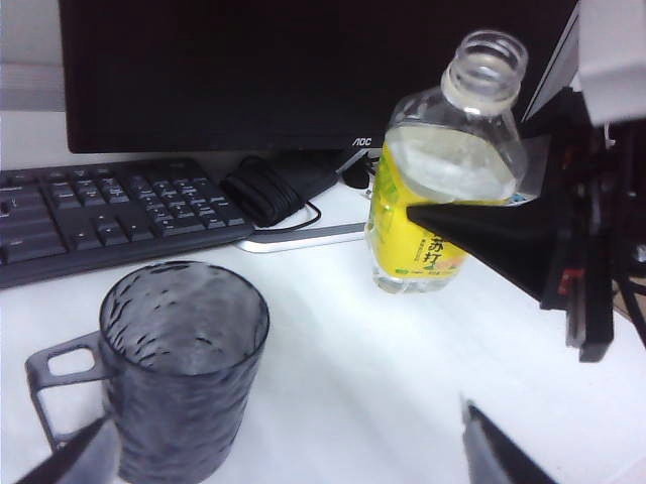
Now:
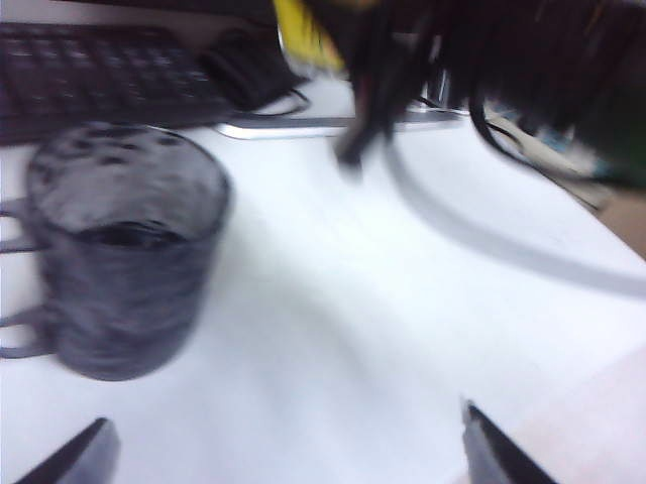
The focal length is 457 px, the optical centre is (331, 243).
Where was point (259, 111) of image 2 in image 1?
[276, 226]
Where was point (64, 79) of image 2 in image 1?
[104, 214]
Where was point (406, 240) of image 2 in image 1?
[423, 335]
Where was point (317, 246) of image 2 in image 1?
[340, 348]
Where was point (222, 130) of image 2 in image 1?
[243, 246]
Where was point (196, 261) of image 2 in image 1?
[242, 377]
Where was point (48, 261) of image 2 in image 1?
[114, 387]
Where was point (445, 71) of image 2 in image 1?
moved
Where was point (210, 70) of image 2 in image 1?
[231, 194]
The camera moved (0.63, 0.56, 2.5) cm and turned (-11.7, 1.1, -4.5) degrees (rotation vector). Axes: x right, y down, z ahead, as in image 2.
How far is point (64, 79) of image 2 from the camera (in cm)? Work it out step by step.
Match in image 1: (104, 214)
Lens distortion: small
Without the rotation = (104, 214) rotated by (11.7, -1.1, 4.5) degrees = (91, 98)
Shift in x = 91 − 64 = 27 px
Pixels from centre = 91 − 331 = -240 px
Depth = (focal length × move right − pixels from centre × move ahead) ÷ shift = (457 × 0.63 − (-240) × 2.5) ÷ 27 = (287.91 − (-600)) ÷ 27 = 887.91 ÷ 27 = 32.9 cm
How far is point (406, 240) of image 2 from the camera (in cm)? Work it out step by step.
Match in image 1: (423, 335)
Lens distortion: small
Without the rotation = (423, 335) rotated by (11.7, -1.1, 4.5) degrees = (408, 247)
Shift in y = 247 − 240 = 7 px, too small to triangulate
Depth by eye ≈ 36.8 cm
